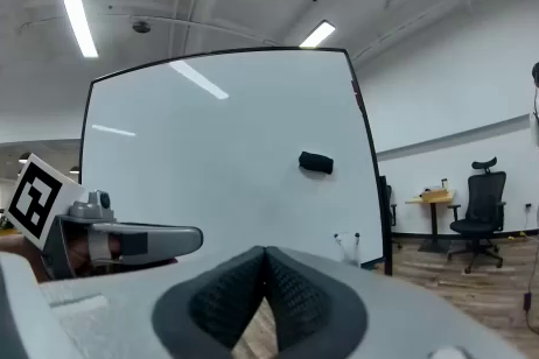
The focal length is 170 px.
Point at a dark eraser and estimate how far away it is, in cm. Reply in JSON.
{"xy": [315, 164], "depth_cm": 56.9}
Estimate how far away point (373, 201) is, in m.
0.60
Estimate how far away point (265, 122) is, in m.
0.62
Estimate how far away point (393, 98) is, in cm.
242.8
